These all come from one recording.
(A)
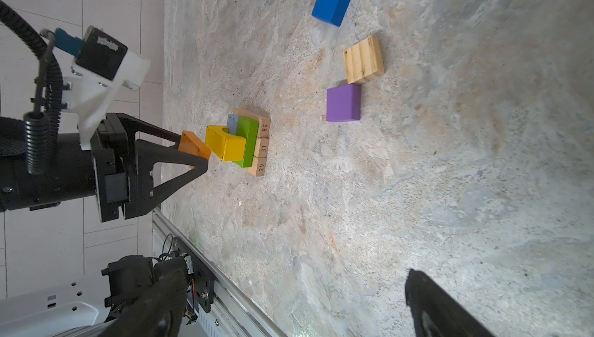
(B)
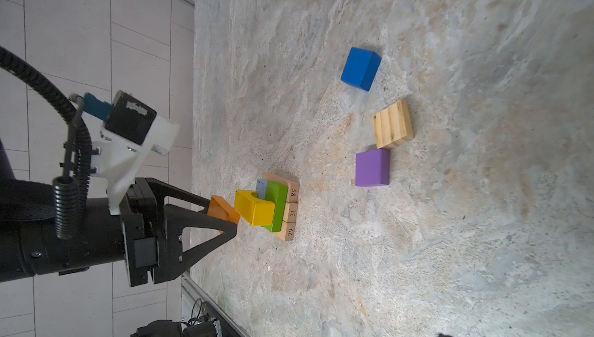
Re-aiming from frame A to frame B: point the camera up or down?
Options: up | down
up
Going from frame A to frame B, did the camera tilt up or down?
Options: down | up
up
